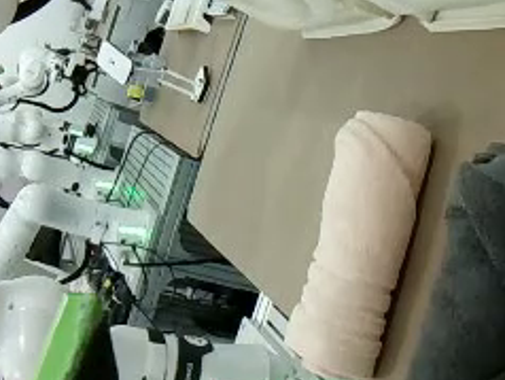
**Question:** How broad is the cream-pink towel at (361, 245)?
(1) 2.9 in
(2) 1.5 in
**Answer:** 1

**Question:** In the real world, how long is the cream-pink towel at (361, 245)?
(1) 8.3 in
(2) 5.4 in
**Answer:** 1

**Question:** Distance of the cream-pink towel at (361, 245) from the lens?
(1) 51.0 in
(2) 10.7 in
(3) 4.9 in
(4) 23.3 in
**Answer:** 4

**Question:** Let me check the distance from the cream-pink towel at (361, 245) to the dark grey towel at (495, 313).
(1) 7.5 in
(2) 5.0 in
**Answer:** 1

